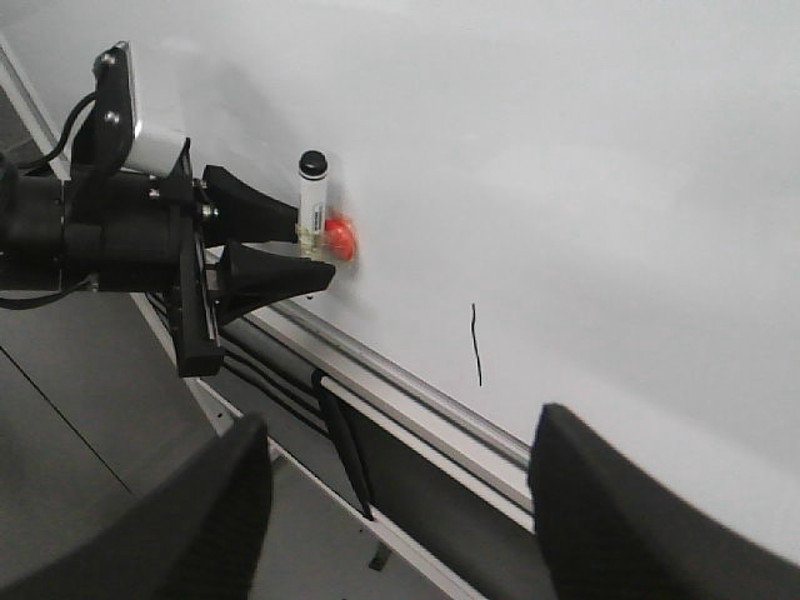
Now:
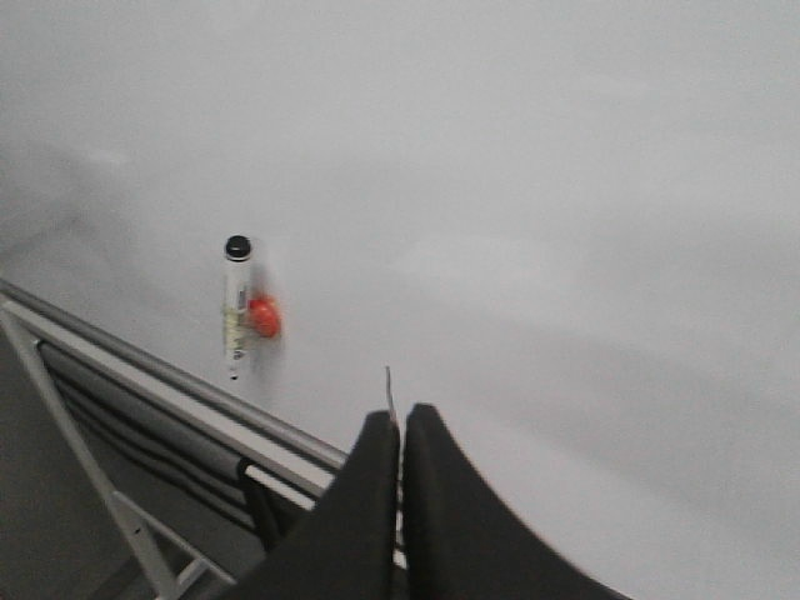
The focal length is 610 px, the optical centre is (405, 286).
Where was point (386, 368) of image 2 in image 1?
[472, 305]
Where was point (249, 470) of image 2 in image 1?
[323, 381]
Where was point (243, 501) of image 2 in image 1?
[317, 408]
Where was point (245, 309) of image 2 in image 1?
[321, 230]
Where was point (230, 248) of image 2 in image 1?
[305, 164]
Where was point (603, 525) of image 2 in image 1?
[709, 493]
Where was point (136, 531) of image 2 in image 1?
[218, 416]
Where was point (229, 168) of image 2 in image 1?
[303, 71]
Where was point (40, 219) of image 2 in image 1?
hidden
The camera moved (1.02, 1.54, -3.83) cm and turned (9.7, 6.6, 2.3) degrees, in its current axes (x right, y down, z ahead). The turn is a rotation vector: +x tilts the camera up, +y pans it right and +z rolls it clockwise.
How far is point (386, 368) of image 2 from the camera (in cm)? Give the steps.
In image 1: (472, 305)
Lens distortion: small
Without the rotation = (472, 305) rotated by (-9.7, -6.6, -2.3) degrees = (405, 408)
Disparity in y = 408 - 368 = 40 px
Pixels from centre = 408 - 286 = 122 px
Depth = (focal length · move down - pixels from centre · move ahead) / disparity = (610 · 1.54 - 122 · (-3.83)) / 40 = (939.4 - (-467.26)) / 40 = 1406.66 / 40 = 35.2 cm
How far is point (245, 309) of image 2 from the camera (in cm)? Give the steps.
In image 1: (321, 230)
Lens distortion: small
Without the rotation = (321, 230) rotated by (-9.7, -6.6, -2.3) degrees = (248, 338)
Disparity in y = 338 - 309 = 29 px
Pixels from centre = 338 - 286 = 52 px
Depth = (focal length · move down - pixels from centre · move ahead) / disparity = (610 · 1.54 - 52 · (-3.83)) / 29 = (939.4 - (-199.16)) / 29 = 1138.56 / 29 = 39.3 cm
